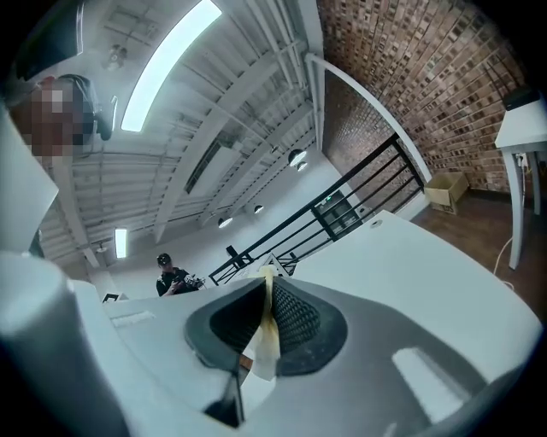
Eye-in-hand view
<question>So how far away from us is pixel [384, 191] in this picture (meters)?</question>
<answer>2.291 m.</answer>
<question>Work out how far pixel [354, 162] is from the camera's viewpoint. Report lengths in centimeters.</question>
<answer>285.8 cm.</answer>
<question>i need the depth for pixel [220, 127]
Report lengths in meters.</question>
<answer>1.502 m.</answer>
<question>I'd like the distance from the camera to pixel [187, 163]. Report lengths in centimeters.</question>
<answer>172.7 cm.</answer>
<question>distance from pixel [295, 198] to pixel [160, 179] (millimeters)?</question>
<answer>4026 mm.</answer>
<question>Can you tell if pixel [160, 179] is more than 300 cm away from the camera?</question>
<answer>No.</answer>
